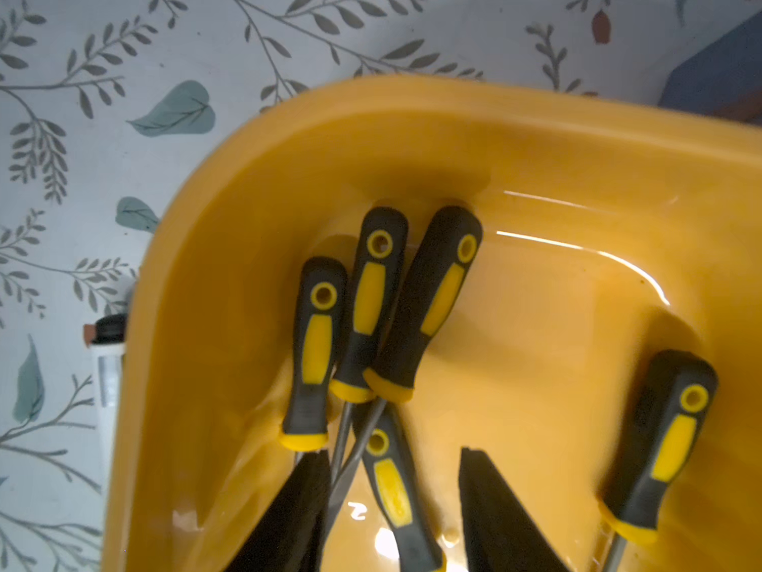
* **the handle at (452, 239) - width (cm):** 1.6
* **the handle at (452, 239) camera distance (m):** 0.103
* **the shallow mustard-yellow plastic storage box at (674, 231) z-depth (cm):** 10.2
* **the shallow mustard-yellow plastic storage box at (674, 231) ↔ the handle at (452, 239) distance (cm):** 6.7
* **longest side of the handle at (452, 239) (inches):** 2.4
